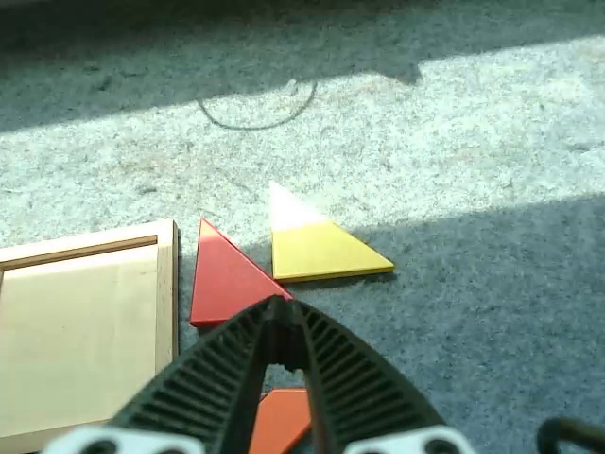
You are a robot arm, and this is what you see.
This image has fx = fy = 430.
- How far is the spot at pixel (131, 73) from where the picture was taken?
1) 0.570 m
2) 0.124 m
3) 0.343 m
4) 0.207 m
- 3
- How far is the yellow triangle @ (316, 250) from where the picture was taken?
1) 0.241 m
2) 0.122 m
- 1
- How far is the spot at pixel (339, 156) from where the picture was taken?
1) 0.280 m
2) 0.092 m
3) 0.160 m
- 1
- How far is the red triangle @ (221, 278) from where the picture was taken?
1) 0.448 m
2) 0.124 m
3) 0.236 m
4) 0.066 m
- 3
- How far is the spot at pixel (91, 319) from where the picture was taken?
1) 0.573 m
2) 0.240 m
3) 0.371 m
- 2
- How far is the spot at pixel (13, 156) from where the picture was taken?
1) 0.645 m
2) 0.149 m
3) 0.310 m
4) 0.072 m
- 3
